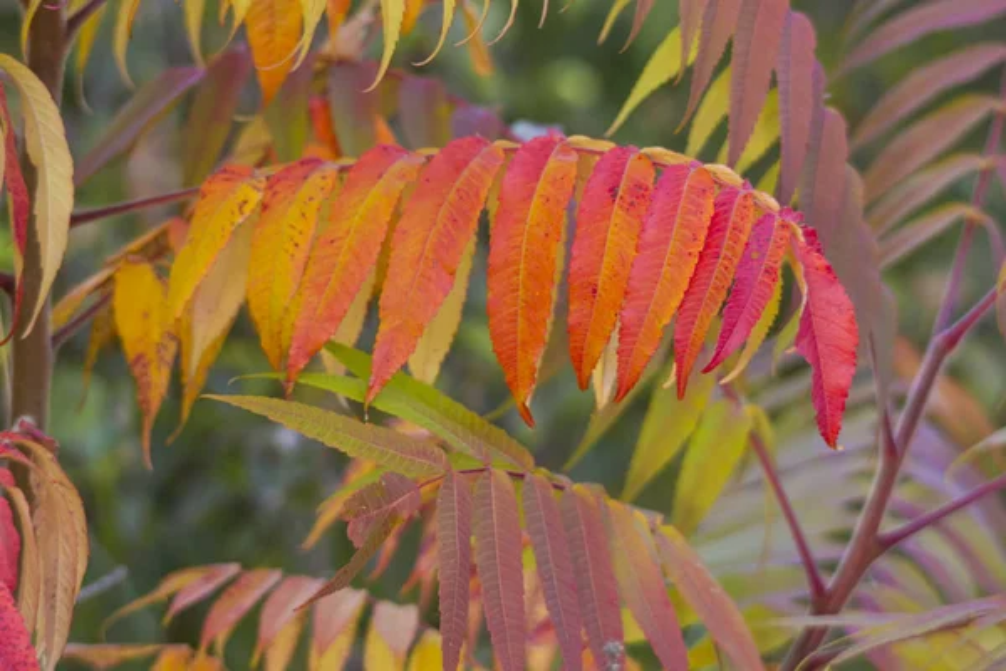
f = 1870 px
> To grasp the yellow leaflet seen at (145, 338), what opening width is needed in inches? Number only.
0.8
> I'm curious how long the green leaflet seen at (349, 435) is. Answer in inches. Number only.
3.2
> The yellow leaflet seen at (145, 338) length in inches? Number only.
2.9
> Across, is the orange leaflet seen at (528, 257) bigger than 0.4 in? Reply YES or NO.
YES
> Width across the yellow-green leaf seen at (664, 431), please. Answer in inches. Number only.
0.7
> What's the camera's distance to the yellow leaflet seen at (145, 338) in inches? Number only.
27.3
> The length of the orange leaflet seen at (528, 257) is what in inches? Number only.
3.5
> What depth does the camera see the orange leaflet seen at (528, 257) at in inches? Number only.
23.6
